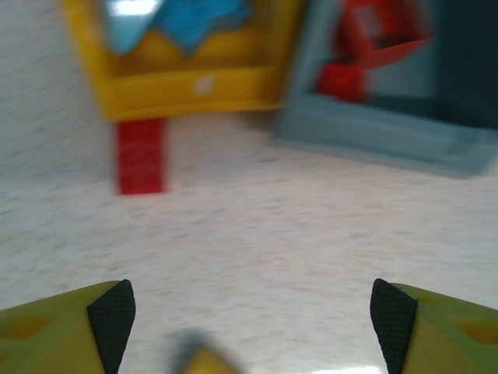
Input: To avoid a collision with the small yellow plastic bin seen at column 237, row 70, should the gripper sidestep left or right?
Output: right
Input: To get to the small red plastic brick seen at column 141, row 164, must the small yellow plastic bin seen at column 237, row 70 move right or left in the picture?
Output: left
Input: In the image, which vertical direction moves the gripper away from the small yellow plastic bin seen at column 237, row 70?
Output: down
Input: To get to the small yellow plastic bin seen at column 237, row 70, what vertical direction in the photo does the small red plastic brick seen at column 141, row 164 need to move in?
Output: up
